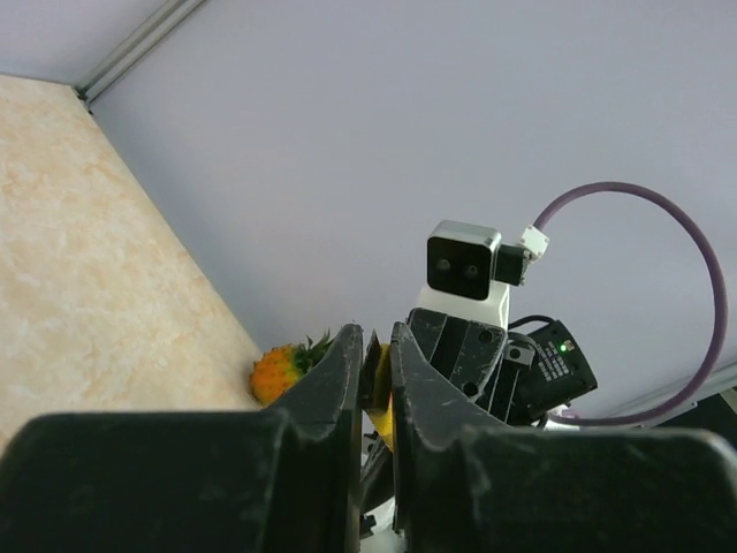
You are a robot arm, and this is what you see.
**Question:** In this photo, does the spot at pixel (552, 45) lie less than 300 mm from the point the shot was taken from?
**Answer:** No

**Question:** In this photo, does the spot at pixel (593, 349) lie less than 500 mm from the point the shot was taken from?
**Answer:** No

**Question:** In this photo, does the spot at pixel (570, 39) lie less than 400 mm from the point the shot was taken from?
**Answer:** No

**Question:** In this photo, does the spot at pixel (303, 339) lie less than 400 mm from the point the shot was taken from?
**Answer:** No

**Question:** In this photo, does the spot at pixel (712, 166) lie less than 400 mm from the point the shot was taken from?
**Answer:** No

